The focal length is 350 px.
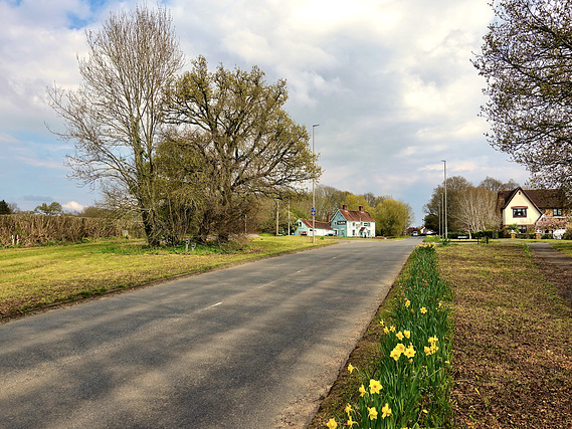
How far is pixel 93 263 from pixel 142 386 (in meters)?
13.6

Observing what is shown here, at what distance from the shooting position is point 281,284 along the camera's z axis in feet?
35.7

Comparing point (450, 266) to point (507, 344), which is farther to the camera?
point (450, 266)

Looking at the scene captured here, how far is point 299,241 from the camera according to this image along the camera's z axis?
119 feet

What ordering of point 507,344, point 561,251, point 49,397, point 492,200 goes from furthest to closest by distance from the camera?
point 492,200
point 561,251
point 507,344
point 49,397

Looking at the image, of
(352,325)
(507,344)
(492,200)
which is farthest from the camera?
(492,200)

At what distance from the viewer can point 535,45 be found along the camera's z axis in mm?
11804

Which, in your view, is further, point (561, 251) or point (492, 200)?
point (492, 200)

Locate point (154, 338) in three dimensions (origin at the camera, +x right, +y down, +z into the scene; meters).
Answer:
(-2.26, 2.12, 5.98)

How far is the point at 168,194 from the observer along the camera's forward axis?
67.9 feet

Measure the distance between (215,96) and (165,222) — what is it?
883 cm

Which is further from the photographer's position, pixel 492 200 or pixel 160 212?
pixel 492 200

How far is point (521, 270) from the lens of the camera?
1183 cm

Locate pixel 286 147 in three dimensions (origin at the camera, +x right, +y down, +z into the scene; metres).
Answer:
(0.00, -4.68, 24.02)

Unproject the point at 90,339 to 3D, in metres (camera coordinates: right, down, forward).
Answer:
(-3.33, 2.13, 5.99)

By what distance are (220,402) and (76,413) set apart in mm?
1459

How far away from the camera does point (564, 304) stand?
281 inches

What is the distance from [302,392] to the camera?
13.2ft

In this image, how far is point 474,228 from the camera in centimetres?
5806

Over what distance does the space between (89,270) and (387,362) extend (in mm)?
13266

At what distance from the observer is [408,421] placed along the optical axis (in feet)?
9.16

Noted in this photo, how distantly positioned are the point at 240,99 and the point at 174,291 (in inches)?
631

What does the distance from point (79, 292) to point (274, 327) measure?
238 inches
